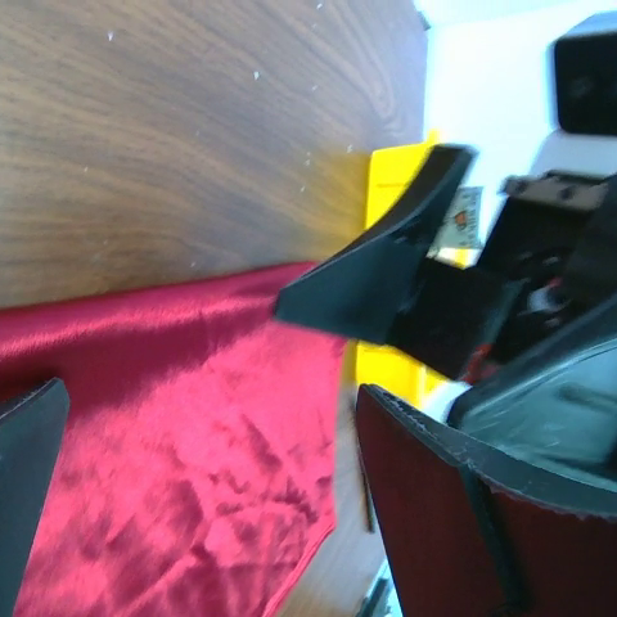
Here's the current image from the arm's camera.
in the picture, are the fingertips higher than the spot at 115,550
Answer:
Yes.
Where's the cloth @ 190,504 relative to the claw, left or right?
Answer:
Left for the cloth @ 190,504.
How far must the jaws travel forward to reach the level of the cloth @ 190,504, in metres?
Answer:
Around 0.011 m forward.
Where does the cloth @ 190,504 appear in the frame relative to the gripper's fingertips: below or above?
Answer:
In the frame, the cloth @ 190,504 is below the gripper's fingertips.
